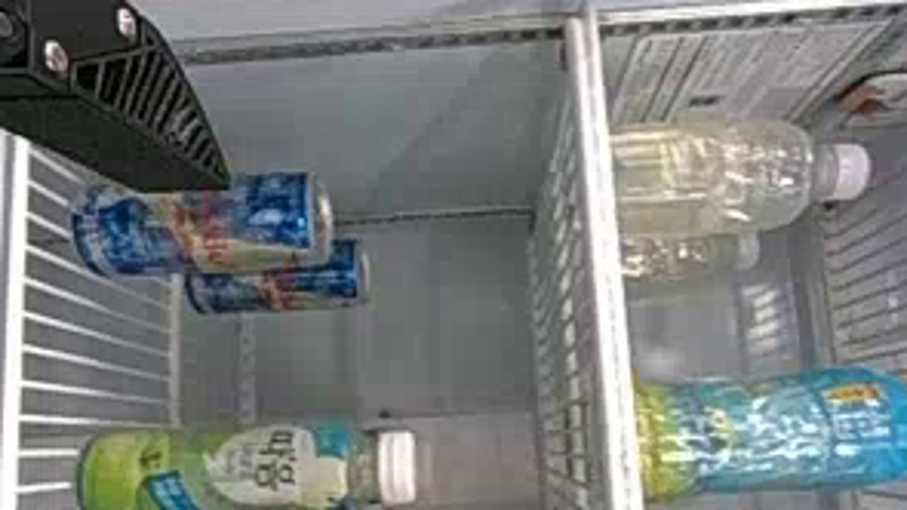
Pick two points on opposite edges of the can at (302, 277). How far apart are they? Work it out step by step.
Physical size ≈ 13.2 cm
Edges: (189, 292), (366, 270)
Size in pixels = √((366 - 189)² + (292 - 270)²) = 178 px
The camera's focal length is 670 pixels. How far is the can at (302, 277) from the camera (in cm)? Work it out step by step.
Distance from the camera = focal length · physical size / size in pixels = 670 · 13.2 / 178 = 49.7 cm
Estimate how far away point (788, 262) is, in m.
0.664
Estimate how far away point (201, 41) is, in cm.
35.6
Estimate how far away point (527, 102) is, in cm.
44.0
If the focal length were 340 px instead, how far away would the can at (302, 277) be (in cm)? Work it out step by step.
Distance from the camera = focal length · physical size / size in pixels = 340 · 13.2 / 178 = 25.2 cm
